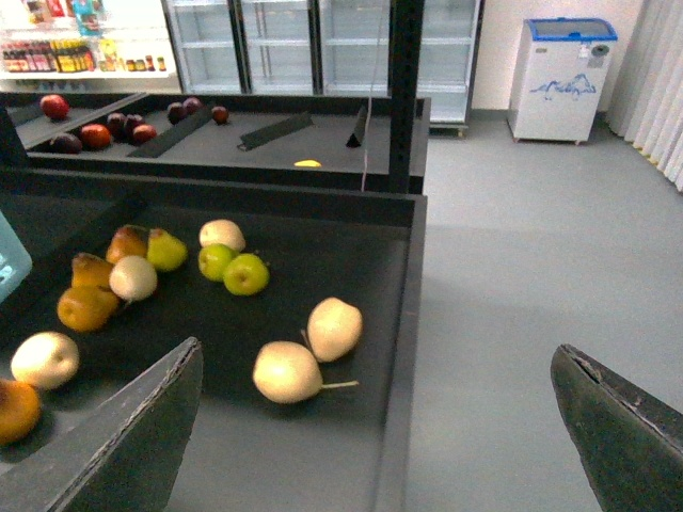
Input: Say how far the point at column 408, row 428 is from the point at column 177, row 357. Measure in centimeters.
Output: 43.5
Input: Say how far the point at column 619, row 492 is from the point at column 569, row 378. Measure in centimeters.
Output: 2.2
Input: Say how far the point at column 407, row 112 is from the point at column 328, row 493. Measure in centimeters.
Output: 74.6
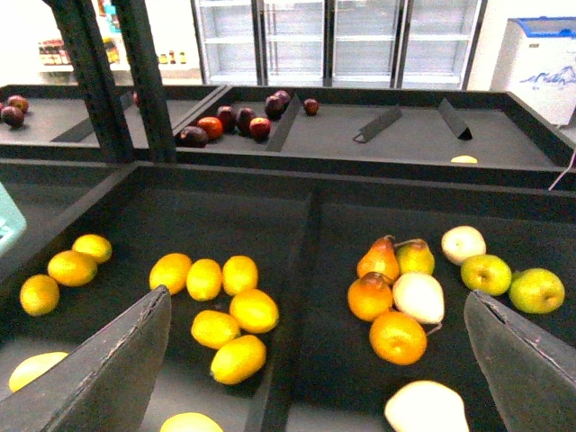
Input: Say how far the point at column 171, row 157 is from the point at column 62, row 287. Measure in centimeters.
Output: 43.2
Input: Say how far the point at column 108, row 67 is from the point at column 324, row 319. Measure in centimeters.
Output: 78.3
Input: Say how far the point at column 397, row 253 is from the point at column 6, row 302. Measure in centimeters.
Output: 71.7
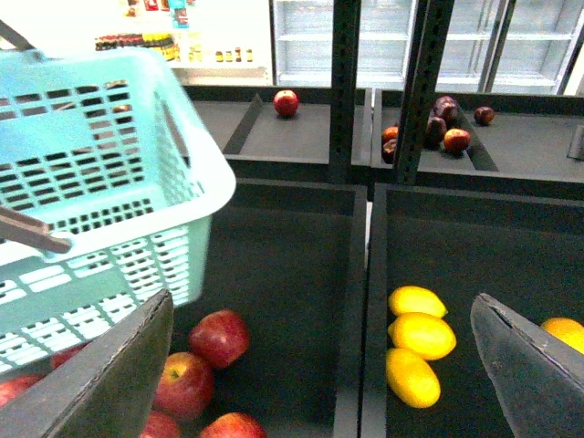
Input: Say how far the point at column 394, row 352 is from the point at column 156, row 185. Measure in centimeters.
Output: 39.7
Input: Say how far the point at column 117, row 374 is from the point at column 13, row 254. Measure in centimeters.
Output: 19.9
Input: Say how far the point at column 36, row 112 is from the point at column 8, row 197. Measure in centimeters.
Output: 11.1
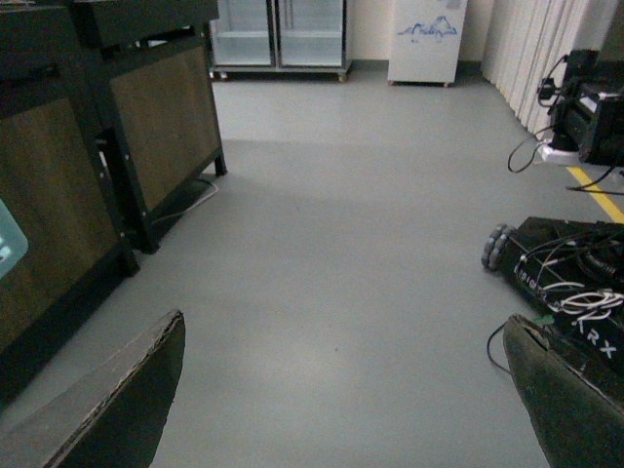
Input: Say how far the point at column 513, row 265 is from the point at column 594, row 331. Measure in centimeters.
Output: 27.5
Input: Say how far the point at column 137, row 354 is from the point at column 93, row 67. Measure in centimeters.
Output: 119.0
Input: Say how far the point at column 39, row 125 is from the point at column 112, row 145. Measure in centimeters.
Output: 25.6
